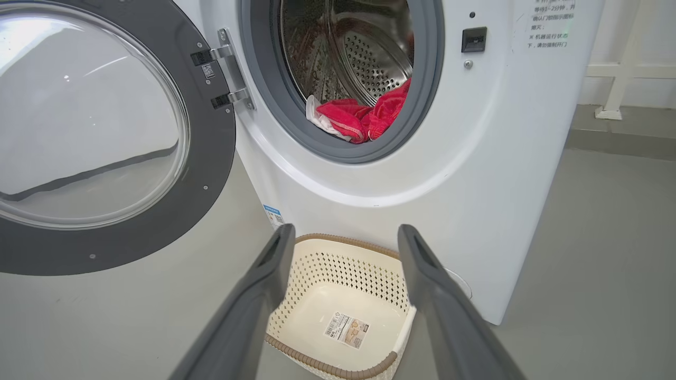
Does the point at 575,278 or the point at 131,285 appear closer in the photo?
the point at 575,278

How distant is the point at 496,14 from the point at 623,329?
0.509 metres

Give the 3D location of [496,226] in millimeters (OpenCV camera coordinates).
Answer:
(219, 20, 358)

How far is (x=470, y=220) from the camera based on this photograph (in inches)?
14.77

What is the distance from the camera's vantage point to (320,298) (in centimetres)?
57.8

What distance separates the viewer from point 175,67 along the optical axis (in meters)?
0.436

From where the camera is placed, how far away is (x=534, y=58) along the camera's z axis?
23.2 cm

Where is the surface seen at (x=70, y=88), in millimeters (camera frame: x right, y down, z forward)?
(-423, -196, 389)

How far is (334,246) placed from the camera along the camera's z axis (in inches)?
21.89

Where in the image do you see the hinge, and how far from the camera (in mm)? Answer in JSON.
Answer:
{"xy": [232, 68], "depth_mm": 485}

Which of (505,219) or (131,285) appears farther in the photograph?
(131,285)

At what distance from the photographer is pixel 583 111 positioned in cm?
95.5

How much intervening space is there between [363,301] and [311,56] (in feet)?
2.098

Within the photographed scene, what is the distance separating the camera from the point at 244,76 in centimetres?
50.0

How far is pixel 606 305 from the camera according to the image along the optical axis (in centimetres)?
42.7

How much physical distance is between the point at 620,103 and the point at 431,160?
1019 millimetres

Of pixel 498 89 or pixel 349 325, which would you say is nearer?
pixel 498 89

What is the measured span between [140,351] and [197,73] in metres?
0.629
